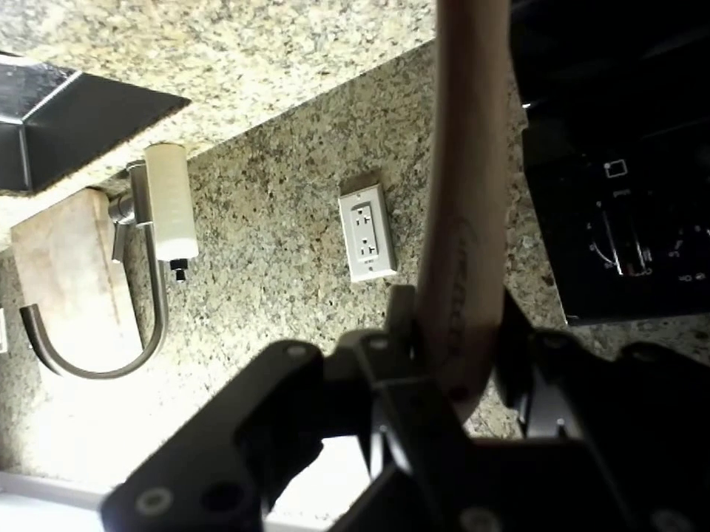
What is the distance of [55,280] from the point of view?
3.636 ft

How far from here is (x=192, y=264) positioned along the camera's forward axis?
3.049ft

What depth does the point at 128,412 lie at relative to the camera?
107.2 centimetres

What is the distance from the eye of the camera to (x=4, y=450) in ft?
4.828

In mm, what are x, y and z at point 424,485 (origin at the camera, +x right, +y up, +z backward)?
(10, -32, -80)

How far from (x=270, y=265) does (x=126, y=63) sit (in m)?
0.337

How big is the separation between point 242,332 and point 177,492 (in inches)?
31.22

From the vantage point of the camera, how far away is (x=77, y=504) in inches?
47.00

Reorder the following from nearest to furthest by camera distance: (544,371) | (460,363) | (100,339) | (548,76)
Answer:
(544,371), (460,363), (548,76), (100,339)

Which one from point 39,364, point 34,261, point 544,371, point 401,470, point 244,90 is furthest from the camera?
point 39,364

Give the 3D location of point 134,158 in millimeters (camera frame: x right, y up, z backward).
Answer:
(-363, 178, -893)

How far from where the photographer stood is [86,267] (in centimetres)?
103.1

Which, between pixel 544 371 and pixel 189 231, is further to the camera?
pixel 189 231

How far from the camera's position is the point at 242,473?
86mm

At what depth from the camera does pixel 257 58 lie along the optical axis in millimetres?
621

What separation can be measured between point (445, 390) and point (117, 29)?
551 millimetres

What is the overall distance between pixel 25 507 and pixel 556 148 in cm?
138.6

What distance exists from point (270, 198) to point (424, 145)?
0.884 ft

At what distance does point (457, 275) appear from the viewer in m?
0.140

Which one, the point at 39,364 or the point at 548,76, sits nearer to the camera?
the point at 548,76

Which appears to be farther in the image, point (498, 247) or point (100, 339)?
point (100, 339)

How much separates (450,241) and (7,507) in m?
1.524

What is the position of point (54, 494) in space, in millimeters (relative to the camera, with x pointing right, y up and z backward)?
(-701, -535, -1259)
